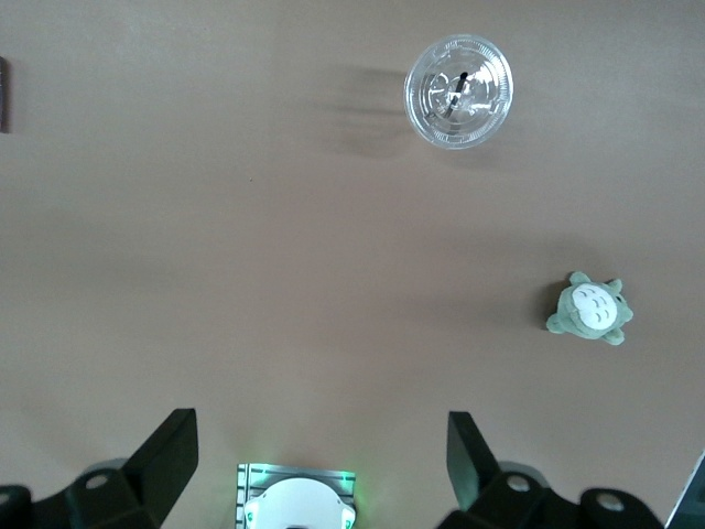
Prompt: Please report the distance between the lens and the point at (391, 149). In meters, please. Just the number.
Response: 0.541

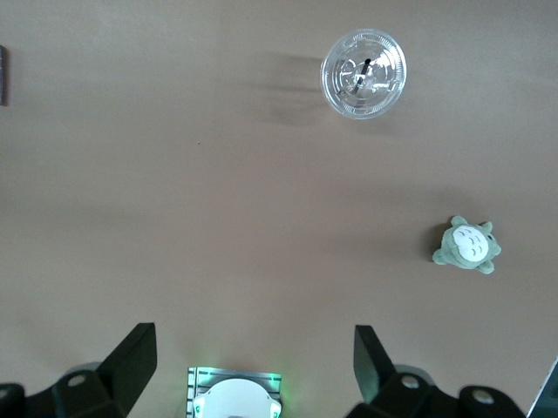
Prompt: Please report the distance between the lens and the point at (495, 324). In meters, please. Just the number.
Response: 0.684

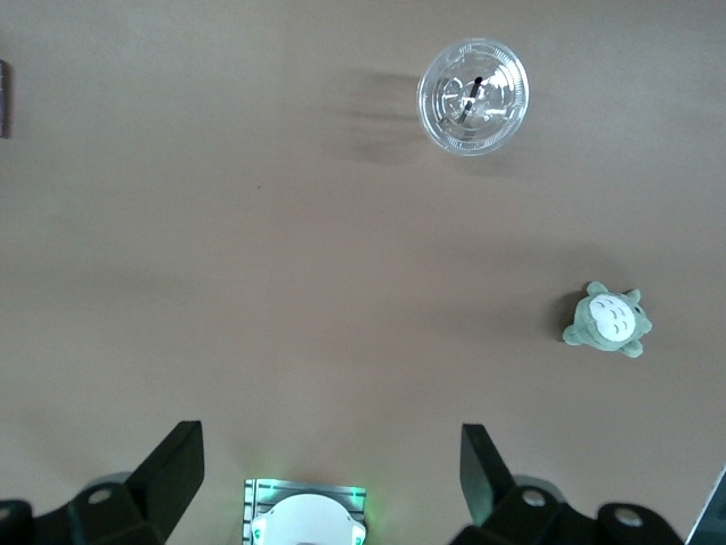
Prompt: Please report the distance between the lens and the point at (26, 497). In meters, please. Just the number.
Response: 0.708

